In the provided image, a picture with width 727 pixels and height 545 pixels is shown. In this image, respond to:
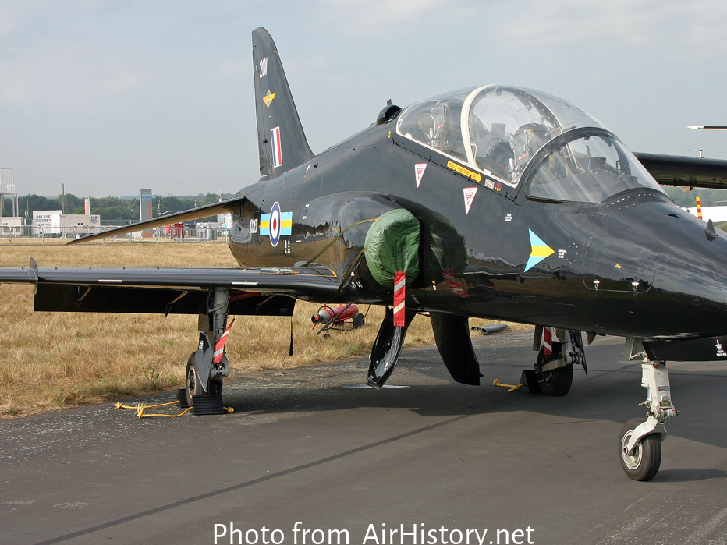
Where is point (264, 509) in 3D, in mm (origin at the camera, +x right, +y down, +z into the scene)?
(-666, 1589, 4980)

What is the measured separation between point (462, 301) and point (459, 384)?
325 cm

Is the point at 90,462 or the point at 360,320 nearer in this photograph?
the point at 90,462

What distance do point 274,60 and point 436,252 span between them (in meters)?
7.98

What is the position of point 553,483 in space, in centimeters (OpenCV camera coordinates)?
(141, 157, 551)

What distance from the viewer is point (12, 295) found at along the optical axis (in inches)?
886

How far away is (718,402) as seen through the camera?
8454 mm

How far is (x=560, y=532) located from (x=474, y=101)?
13.6 ft

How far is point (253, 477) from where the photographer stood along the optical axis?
5752 millimetres

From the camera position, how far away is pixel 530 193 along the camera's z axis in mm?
6255

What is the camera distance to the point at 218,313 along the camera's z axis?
862 cm

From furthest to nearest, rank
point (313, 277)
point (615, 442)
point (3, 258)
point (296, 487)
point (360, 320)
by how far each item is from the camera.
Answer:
point (3, 258)
point (360, 320)
point (313, 277)
point (615, 442)
point (296, 487)

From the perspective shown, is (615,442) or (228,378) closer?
(615,442)

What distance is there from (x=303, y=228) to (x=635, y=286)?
529 centimetres

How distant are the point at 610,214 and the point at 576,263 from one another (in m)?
0.45

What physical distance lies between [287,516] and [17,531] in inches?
65.4

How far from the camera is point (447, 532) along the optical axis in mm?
4495

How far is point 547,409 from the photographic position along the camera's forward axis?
8.30m

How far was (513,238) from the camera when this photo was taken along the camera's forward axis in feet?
20.6

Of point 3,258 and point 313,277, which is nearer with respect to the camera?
point 313,277

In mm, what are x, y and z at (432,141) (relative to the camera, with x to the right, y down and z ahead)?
(694, -1315, 7518)

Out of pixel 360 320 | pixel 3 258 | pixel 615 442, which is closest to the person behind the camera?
pixel 615 442

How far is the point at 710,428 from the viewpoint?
723 centimetres
